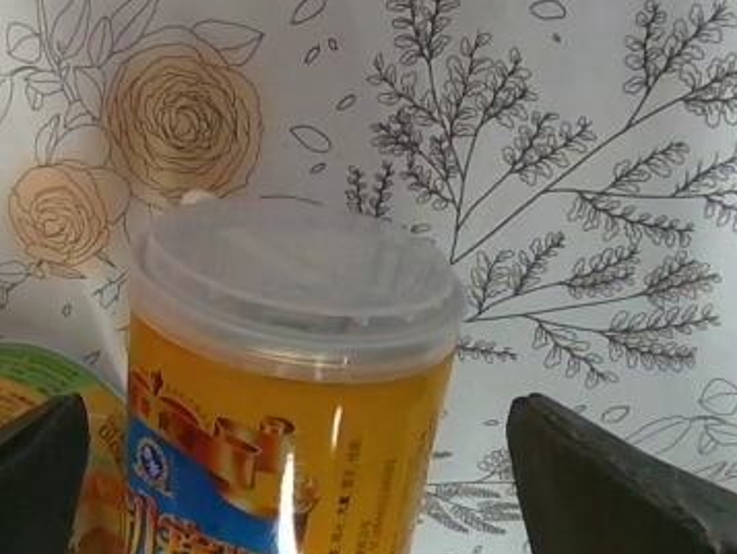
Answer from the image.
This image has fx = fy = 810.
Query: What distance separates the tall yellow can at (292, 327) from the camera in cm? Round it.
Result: 13
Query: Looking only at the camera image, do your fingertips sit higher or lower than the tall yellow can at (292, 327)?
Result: lower
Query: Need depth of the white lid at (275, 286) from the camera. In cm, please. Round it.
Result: 14
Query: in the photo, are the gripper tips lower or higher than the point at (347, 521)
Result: higher
